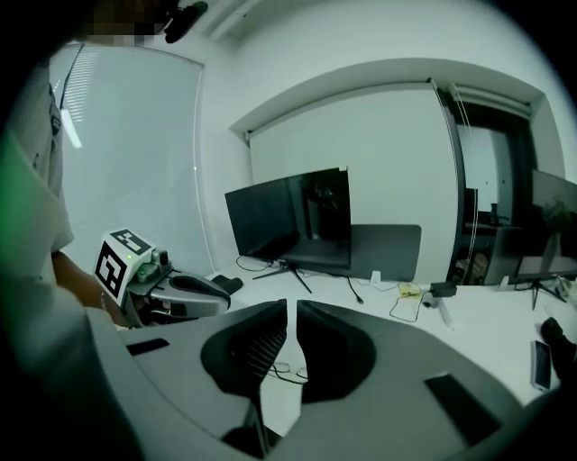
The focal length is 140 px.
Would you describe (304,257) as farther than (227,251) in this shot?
No

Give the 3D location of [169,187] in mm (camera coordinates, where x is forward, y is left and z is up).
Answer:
(654, 730, 272)

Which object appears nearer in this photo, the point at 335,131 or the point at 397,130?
the point at 397,130

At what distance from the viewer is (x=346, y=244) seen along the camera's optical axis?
48.4 cm

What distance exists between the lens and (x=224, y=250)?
962 mm

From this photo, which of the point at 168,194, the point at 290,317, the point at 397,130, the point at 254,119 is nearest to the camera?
the point at 290,317

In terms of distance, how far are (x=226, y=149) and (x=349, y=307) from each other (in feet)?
4.097

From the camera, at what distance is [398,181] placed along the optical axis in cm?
56.8

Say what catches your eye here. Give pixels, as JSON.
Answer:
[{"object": "glasses", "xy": [285, 369]}]

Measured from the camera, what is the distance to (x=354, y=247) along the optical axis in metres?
0.549

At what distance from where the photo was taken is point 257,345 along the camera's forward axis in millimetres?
70

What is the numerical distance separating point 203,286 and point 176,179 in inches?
34.17

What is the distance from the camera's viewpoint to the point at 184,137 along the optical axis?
2.191 ft

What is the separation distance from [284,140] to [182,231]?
0.911 meters

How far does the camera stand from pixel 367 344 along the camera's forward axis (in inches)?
1.82

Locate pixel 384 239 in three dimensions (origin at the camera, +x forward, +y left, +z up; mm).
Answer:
(477, -371, -27)

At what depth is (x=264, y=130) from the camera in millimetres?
910

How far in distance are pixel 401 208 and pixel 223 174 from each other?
1.172 m
